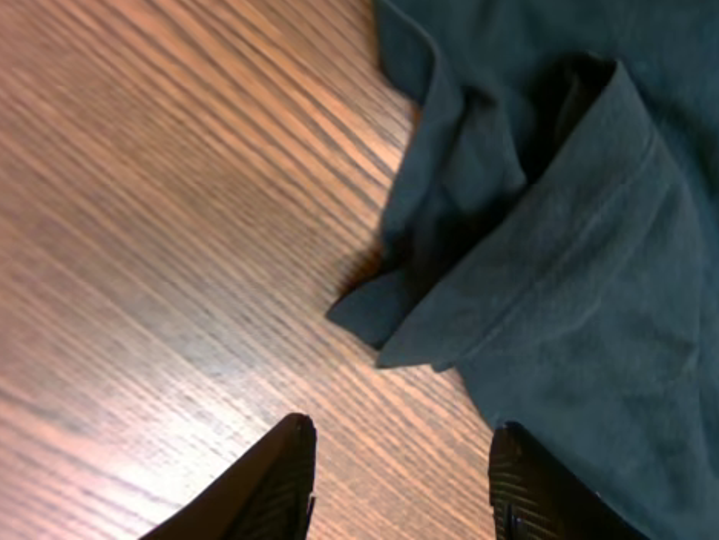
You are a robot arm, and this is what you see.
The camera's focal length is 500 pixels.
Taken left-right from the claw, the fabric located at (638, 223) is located 9 cm to the right.
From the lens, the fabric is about 18 cm away.
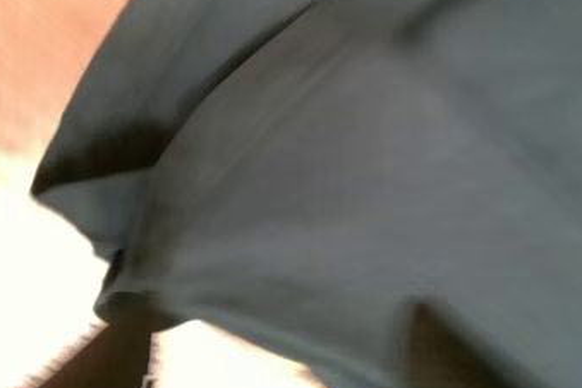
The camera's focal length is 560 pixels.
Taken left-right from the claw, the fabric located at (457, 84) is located 6 cm to the right.
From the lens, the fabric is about 21 cm away.
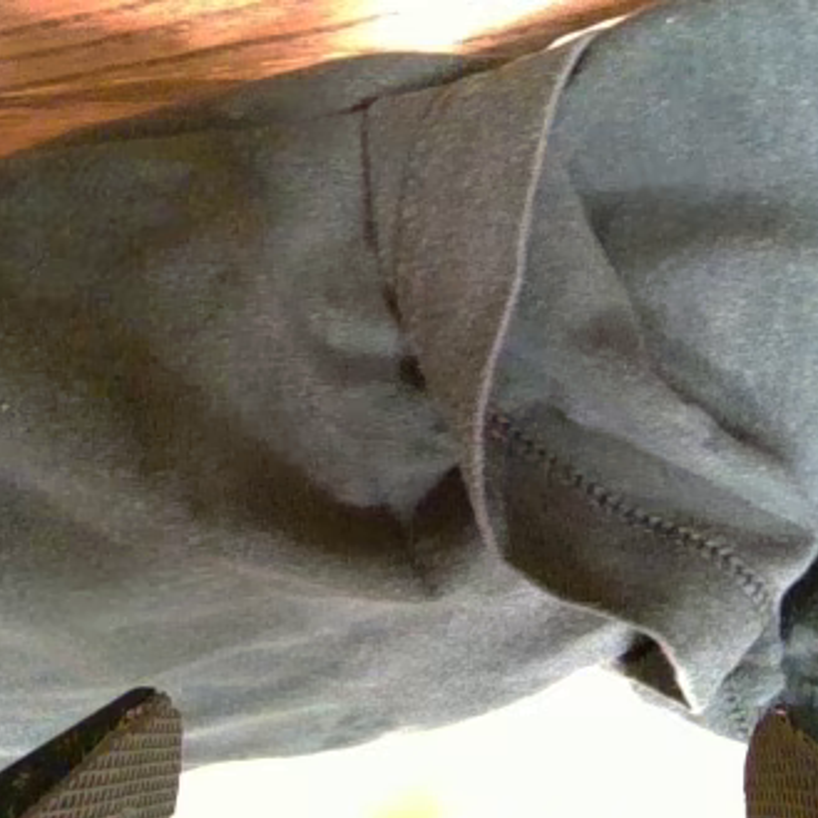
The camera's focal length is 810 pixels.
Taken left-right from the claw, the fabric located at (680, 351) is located 4 cm to the right.
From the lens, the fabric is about 15 cm away.
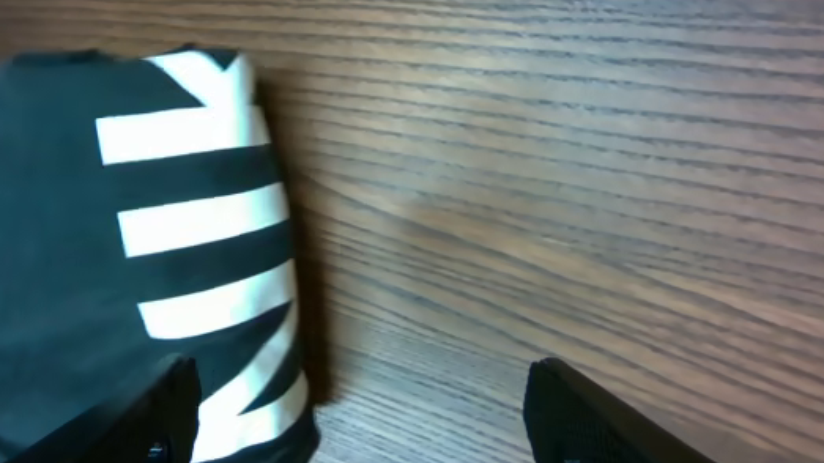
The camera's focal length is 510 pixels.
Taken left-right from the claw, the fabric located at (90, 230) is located 11 cm to the left.
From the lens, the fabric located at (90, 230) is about 20 cm away.
